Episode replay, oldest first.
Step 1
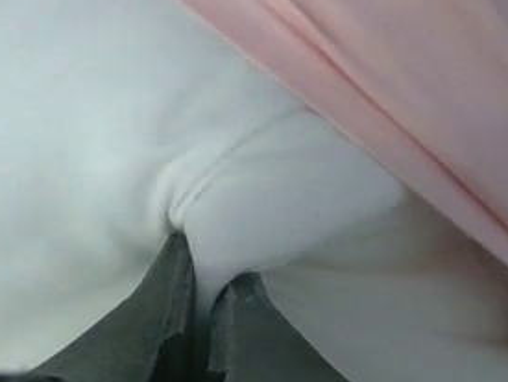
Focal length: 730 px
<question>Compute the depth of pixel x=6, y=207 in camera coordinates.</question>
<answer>Looking through the camera, pixel x=6, y=207 is about 16.0 centimetres away.</answer>
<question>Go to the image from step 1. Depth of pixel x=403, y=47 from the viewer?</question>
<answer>The depth at pixel x=403, y=47 is 14.9 centimetres.</answer>
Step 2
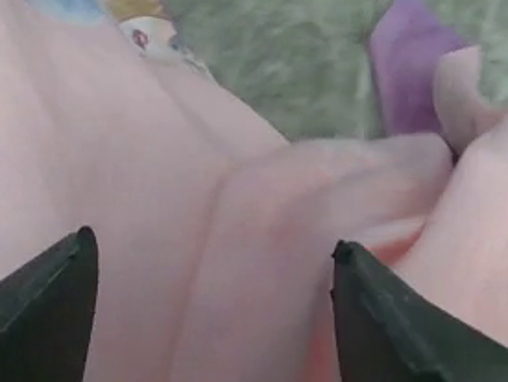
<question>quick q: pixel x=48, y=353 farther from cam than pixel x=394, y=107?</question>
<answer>no</answer>
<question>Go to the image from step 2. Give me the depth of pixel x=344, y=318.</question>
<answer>Pixel x=344, y=318 appears at a camera distance of 13.6 centimetres.</answer>
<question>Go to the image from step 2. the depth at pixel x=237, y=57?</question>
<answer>From the lens, pixel x=237, y=57 is about 36.2 centimetres away.</answer>
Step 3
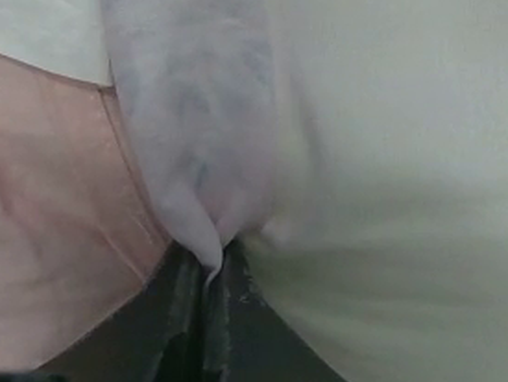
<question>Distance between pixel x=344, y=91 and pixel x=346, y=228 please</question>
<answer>The distance from pixel x=344, y=91 to pixel x=346, y=228 is 2.5 centimetres.</answer>
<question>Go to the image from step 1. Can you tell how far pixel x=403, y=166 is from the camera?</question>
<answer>Along the camera's viewing axis, pixel x=403, y=166 is 14.5 centimetres out.</answer>
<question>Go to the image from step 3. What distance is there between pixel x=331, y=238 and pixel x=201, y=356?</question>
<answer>Pixel x=201, y=356 lies at a distance from pixel x=331, y=238 of about 5.3 centimetres.</answer>
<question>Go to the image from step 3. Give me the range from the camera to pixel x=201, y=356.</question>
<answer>The range from the camera to pixel x=201, y=356 is 8.8 centimetres.</answer>
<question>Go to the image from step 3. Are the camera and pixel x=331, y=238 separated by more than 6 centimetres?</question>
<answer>yes</answer>
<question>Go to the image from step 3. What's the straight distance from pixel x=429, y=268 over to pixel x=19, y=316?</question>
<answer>The distance of pixel x=429, y=268 from pixel x=19, y=316 is about 8.0 centimetres.</answer>
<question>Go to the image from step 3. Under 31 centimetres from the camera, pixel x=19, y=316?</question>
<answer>yes</answer>
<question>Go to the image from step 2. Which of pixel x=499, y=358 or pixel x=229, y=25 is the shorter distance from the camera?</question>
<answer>When pixel x=499, y=358 and pixel x=229, y=25 are compared by distance to the camera, the closer is pixel x=499, y=358.</answer>
